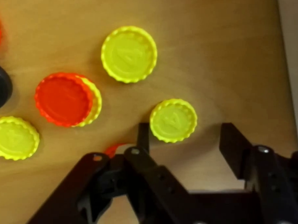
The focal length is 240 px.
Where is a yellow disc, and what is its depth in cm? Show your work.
Position in the image: (173, 120)
Edges: (149, 120), (196, 120)
Span in the image = 196 - 149 = 47 px
Physical span ≈ 3.2 cm
Distance from the camera = focal length · physical span / span in the image = 240 · 3.2 / 47 = 16.3 cm
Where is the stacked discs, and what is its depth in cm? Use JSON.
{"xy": [64, 100], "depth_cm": 13.7}
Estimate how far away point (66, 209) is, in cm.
8.5
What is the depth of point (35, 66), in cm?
14.0
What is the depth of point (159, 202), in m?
0.083
